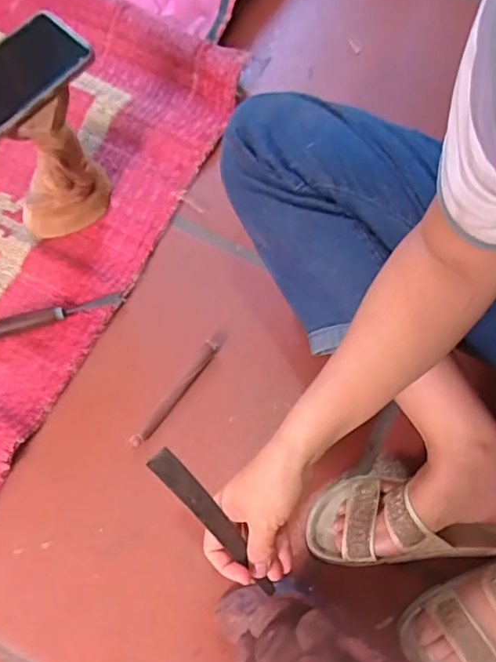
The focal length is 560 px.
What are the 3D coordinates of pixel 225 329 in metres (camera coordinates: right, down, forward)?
(-0.025, 0.004, 0.678)

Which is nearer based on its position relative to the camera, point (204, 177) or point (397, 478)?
point (397, 478)

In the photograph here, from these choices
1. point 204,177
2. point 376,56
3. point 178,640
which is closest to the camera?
point 178,640

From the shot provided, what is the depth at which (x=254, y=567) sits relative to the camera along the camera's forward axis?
452 millimetres

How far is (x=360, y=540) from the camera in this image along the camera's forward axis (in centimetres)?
52.2

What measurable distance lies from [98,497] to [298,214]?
36.5 centimetres

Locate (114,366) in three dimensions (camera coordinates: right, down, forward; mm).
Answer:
(-150, 46, 658)

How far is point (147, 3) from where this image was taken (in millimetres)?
828

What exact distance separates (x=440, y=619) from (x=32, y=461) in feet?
1.502

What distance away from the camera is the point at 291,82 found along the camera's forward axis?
803 mm

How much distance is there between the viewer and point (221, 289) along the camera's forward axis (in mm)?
702

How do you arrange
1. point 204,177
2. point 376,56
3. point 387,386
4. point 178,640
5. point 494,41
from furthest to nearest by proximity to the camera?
point 376,56
point 204,177
point 178,640
point 387,386
point 494,41

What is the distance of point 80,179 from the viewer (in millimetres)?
693

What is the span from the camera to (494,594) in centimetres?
47.1

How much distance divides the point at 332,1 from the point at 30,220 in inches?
20.36

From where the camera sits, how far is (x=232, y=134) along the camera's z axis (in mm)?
523

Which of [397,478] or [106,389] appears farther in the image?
[106,389]

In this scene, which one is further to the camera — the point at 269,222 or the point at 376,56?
the point at 376,56

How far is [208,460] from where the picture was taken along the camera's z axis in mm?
620

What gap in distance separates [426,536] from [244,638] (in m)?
0.195

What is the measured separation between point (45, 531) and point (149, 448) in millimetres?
137

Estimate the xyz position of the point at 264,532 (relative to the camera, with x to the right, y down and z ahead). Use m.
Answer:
(0.014, 0.162, 0.434)

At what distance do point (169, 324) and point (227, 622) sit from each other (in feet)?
1.101
